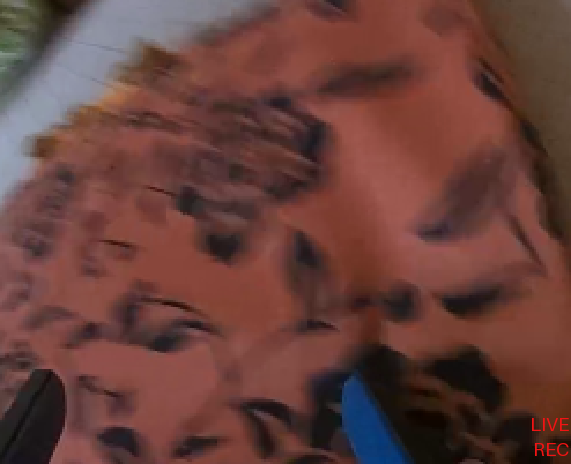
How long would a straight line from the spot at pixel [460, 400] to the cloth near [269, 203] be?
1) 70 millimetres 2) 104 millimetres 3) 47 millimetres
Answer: 2
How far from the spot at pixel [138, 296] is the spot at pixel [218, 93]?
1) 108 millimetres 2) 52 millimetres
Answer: 1
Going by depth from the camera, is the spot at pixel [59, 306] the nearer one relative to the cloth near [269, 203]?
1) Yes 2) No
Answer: 2
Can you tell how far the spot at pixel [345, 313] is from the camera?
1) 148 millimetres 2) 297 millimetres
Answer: 1
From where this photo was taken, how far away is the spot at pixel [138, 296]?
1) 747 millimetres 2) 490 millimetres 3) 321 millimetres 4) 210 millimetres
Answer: 4
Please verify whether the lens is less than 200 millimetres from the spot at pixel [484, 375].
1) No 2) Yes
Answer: 2
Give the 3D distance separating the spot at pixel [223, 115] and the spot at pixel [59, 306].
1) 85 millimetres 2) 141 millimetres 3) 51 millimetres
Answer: 2
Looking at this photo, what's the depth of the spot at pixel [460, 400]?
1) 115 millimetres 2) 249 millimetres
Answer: 1
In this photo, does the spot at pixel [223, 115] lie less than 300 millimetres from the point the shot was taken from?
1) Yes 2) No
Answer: 1
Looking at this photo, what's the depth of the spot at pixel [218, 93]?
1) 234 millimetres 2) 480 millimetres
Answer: 1
